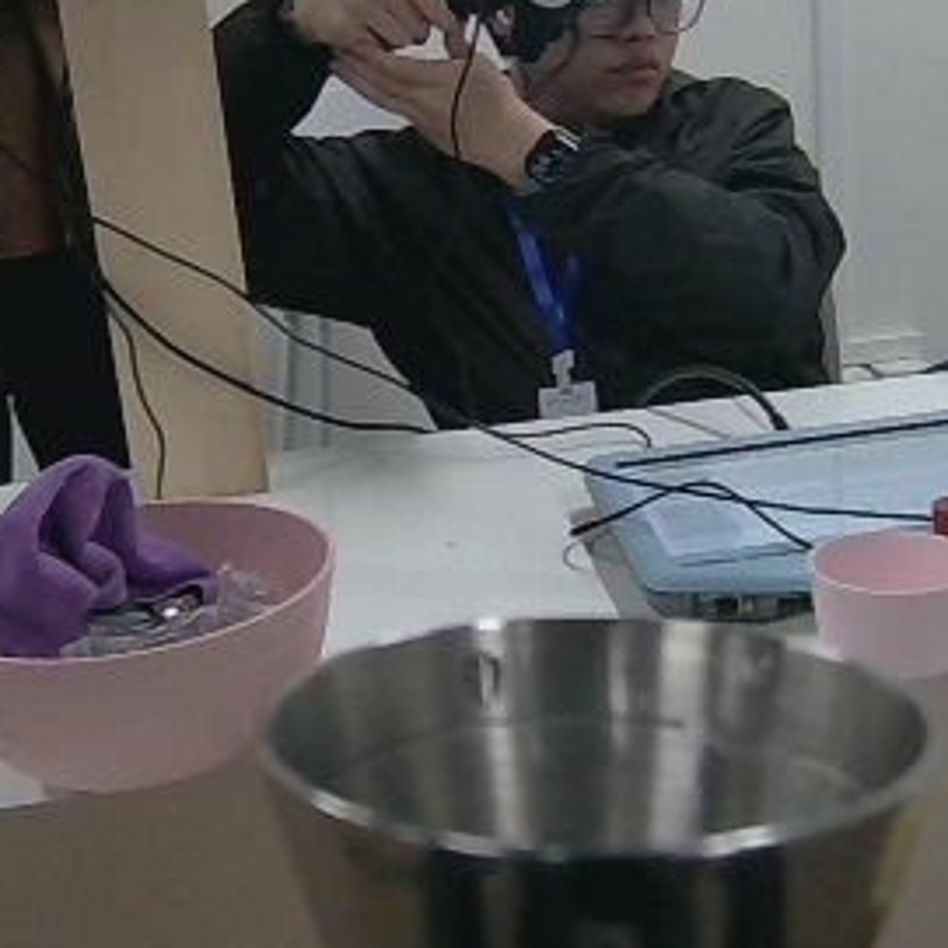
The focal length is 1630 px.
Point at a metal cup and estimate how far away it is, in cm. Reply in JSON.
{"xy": [501, 890], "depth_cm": 14.1}
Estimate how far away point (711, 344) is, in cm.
133.6
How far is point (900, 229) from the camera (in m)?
2.662
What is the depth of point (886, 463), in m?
1.020
